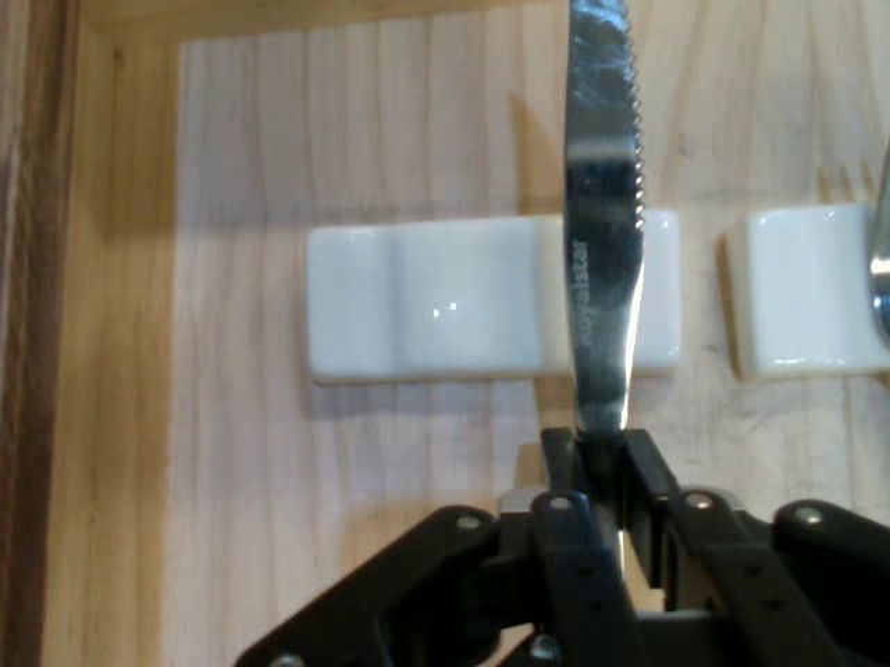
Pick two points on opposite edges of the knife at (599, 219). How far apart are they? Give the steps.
Actual size: about 1.5 cm
Edge pixels: (564, 220), (641, 219)
Size in the image = sqrt((641 - 564)^2 + (220 - 219)^2) = 77 px
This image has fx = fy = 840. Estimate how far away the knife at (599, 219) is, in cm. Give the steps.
Depth = focal length * actual size / size in the image = 840 * 1.5 / 77 = 16.4 cm
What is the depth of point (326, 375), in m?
0.241
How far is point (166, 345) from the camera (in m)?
0.267
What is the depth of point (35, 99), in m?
0.166
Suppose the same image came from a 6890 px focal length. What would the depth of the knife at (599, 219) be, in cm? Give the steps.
Depth = focal length * actual size / size in the image = 6890 * 1.5 / 77 = 134.2 cm
